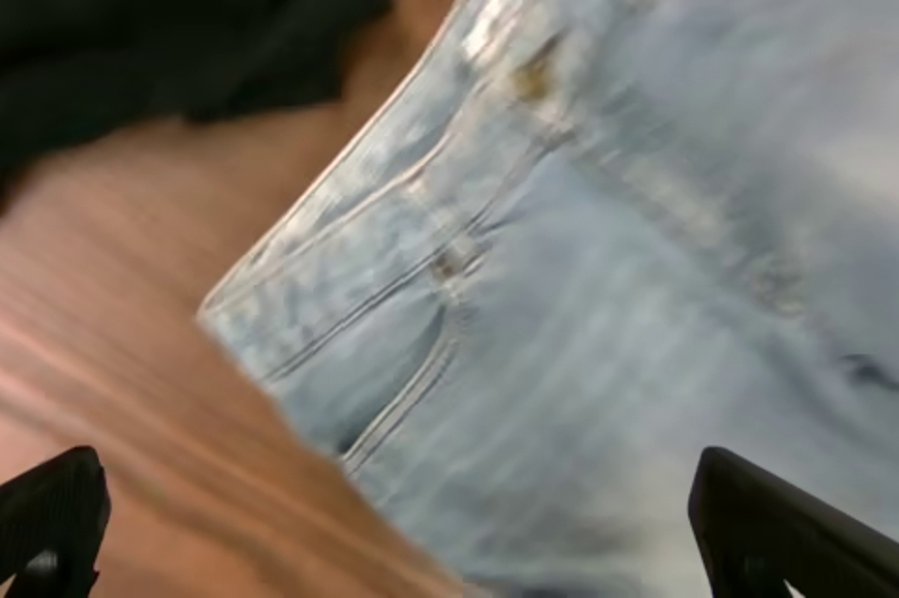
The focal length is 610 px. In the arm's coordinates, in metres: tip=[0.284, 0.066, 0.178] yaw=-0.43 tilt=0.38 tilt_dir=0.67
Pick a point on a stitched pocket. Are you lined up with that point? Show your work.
Stitched pocket: at (387, 347)
Spot straight below the gripper: (329, 288)
Offset right in the picture ≈ 0.027 m
Offset up in the picture ≈ -0.028 m
Picture right, in the arm's axes = (cos(yaw), sin(yaw)) = (cos(-0.43), sin(-0.43)) = (0.909, -0.417)
Picture up, in the arm's axes = (-sin(yaw), cos(yaw)) = (0.417, 0.909)
Move = offset right × picture right + offset up × picture up = 0.027 × (0.909, -0.417) + (-0.028) × (0.417, 0.909) = (0.013, -0.037) m
New position = tip + move = (0.284, 0.066) + (0.013, -0.037) = (0.297, 0.029) m
Distance to move = √(0.013² + (-0.037)²) = 0.039 m
Lined up (within 0.02 m)? 0.039 ≥ 0.02, so no
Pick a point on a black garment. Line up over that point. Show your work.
Black garment: at (86, 21)
Spot straight below the gripper: (329, 288)
Offset right in the picture ≈ -0.079 m
Offset up in the picture ≈ 0.098 m
Picture right, in the arm's axes = (cos(yaw), sin(yaw)) = (cos(-0.43), sin(-0.43)) = (0.909, -0.417)
Picture up, in the arm's axes = (-sin(yaw), cos(yaw)) = (0.417, 0.909)
Move = offset right × picture right + offset up × picture up = -0.079 × (0.909, -0.417) + 0.098 × (0.417, 0.909) = (-0.031, 0.122) m
New position = tip + move = (0.284, 0.066) + (-0.031, 0.122) = (0.253, 0.188) m
Distance to move = √((-0.031)² + 0.122²) = 0.126 m
Lined up before moving (within 0.02 m)? 0.126 ≥ 0.02, so no
